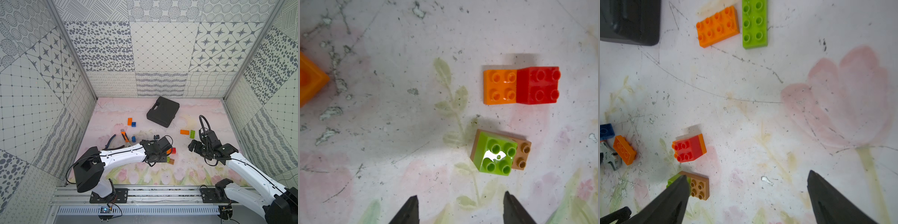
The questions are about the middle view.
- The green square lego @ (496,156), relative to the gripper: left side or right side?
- right
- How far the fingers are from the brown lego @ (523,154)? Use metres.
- 0.101 m
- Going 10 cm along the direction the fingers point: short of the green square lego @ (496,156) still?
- no
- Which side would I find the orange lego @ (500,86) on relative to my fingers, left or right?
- right
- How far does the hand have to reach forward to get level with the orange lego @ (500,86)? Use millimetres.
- 84 mm
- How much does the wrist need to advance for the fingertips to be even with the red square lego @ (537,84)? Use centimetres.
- 7.4 cm
